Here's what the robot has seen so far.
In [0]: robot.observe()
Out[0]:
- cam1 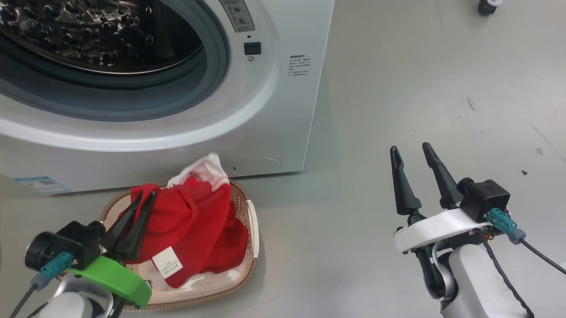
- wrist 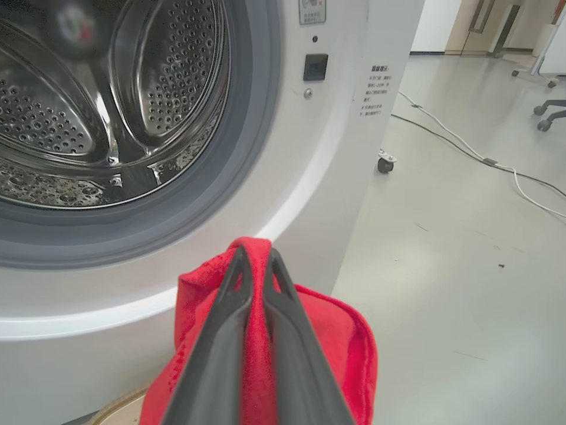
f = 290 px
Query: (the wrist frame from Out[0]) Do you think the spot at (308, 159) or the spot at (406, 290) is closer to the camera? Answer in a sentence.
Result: That would be the spot at (308, 159).
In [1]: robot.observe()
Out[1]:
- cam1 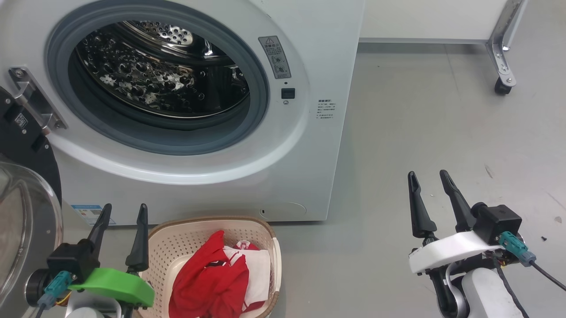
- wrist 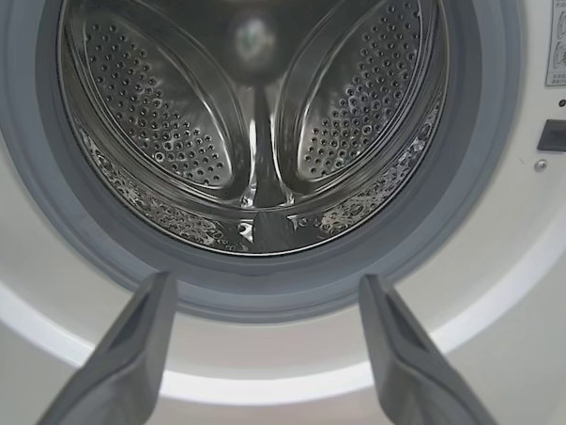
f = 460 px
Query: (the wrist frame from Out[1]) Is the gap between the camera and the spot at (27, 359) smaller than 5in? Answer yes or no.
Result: no
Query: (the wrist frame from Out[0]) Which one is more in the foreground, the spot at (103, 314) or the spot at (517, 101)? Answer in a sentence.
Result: The spot at (103, 314) is nearer the lens.
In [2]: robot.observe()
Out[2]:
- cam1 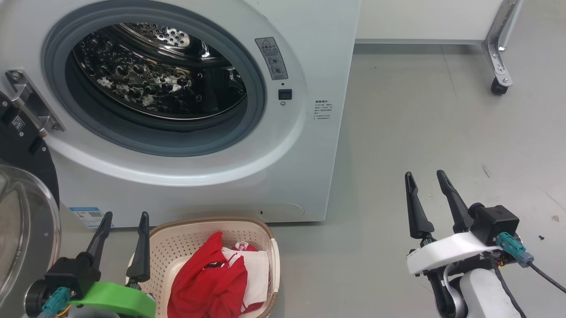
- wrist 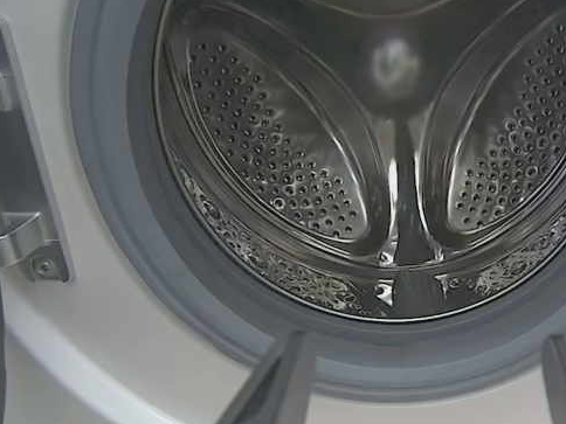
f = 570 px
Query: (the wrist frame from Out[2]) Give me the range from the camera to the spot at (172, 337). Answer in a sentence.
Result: That's 13.6in.
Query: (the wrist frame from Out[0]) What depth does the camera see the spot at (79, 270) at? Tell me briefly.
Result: Roughly 9.3in from the viewpoint.
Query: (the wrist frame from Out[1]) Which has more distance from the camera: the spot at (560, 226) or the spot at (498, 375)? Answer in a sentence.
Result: That would be the spot at (498, 375).
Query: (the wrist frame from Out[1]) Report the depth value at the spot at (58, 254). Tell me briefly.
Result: 11.9in, roughly.
